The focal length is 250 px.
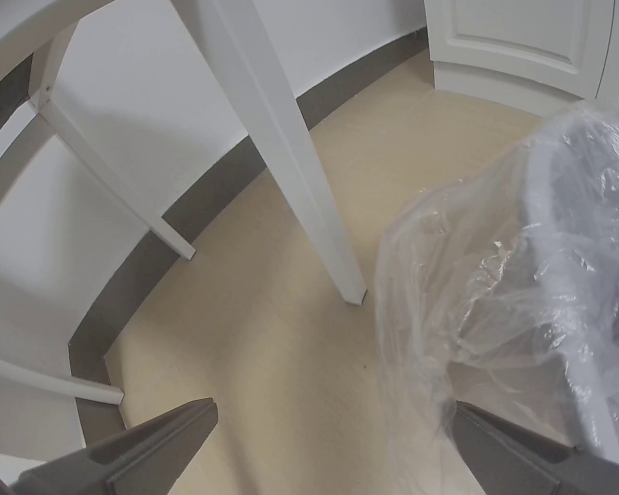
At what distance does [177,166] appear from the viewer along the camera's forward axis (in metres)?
0.46

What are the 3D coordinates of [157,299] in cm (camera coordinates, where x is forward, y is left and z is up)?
(47.4, 32.2, -10.1)

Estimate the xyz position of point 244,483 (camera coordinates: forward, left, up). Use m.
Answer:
(0.225, 0.089, -0.291)

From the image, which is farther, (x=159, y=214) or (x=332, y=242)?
(x=159, y=214)

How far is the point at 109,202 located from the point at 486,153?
2.302 ft

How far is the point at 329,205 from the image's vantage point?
0.650 ft

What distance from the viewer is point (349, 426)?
234 millimetres

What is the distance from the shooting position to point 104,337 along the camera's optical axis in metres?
0.44

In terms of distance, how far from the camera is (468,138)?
1.453ft

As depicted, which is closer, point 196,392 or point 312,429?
point 312,429

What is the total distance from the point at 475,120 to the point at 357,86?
37.2cm

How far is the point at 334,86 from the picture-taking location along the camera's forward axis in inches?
25.08

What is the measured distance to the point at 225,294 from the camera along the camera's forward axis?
0.41 metres

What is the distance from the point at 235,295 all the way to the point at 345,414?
0.25m

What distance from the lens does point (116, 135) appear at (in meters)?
0.36

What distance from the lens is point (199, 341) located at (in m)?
0.38

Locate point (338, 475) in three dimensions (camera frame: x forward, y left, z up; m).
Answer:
(0.204, -0.028, -0.249)

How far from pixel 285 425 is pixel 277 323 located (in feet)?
0.46

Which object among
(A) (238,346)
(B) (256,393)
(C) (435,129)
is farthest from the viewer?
(C) (435,129)

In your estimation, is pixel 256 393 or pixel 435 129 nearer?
pixel 256 393

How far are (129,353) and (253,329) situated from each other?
12.24 inches

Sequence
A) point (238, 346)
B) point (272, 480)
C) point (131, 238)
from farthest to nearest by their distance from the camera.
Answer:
point (131, 238) > point (238, 346) > point (272, 480)

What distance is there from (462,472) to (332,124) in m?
0.73
